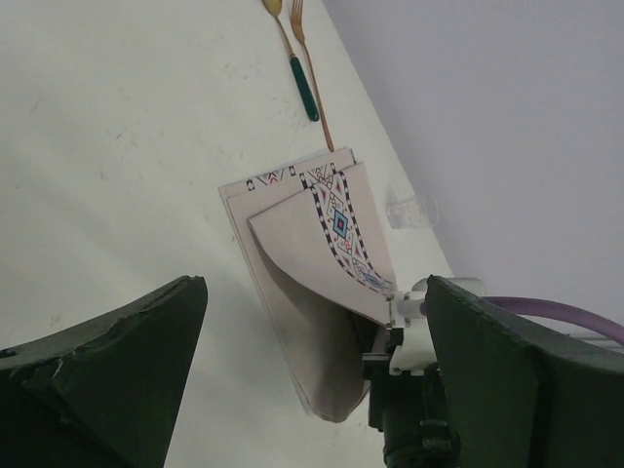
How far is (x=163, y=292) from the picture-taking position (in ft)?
0.39

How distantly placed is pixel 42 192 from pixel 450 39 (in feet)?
1.93

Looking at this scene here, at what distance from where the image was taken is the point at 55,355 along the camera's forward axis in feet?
0.23

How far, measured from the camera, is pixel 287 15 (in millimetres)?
505

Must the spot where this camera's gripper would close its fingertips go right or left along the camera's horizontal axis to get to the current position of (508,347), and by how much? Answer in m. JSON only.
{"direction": "right", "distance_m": 0.043}

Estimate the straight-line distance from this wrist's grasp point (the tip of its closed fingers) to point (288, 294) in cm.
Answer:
27.5

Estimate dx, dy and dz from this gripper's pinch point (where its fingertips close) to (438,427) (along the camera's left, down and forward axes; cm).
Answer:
(-7.9, 10.2, 9.0)

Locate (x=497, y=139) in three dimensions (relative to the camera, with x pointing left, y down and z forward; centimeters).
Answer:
(-32.7, -17.3, 67.0)

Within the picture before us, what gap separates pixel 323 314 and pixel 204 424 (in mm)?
193

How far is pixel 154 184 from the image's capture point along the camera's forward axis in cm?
31.1

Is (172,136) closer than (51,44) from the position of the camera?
No

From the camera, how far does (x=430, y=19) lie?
1.894ft

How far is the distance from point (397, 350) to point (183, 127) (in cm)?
26.2

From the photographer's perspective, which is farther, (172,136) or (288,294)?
(288,294)

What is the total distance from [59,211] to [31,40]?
11.7 cm

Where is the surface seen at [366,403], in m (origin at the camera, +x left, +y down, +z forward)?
(-0.073, 0.223, 0.515)

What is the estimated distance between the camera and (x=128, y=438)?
0.297 ft

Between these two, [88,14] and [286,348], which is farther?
[286,348]

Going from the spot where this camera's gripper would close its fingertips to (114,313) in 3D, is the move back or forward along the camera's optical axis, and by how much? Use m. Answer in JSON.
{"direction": "back", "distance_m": 0.048}

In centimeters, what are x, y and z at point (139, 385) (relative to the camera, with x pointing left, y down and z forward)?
(4.4, 3.7, 9.6)

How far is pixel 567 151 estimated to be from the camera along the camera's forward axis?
0.64 meters

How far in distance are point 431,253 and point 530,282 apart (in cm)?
26.6

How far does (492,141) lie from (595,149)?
0.16 meters

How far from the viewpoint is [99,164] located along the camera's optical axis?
0.28m

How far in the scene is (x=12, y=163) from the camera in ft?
0.77

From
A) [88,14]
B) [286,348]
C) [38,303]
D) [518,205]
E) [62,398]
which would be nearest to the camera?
[62,398]

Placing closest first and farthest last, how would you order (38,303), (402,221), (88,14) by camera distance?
(38,303)
(88,14)
(402,221)
